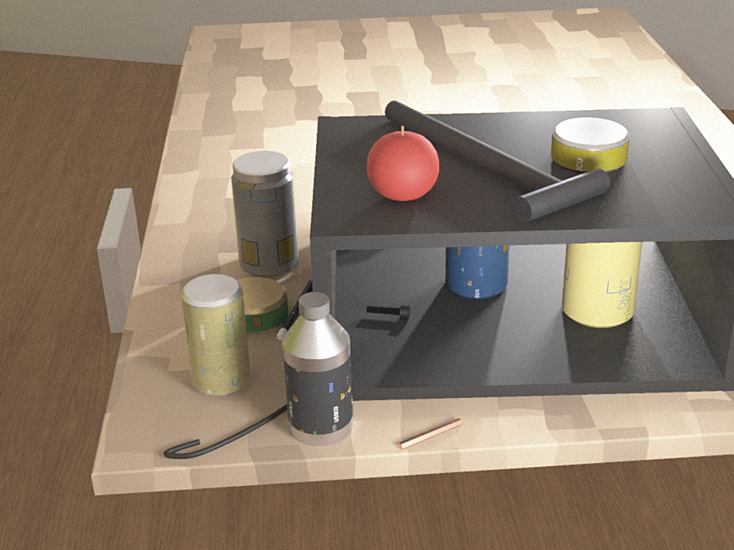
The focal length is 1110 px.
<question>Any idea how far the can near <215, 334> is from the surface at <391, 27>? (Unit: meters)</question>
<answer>about 1.33 m</answer>
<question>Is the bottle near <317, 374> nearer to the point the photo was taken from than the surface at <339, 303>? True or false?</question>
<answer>true</answer>
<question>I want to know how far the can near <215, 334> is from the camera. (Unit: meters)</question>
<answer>about 1.18 m</answer>
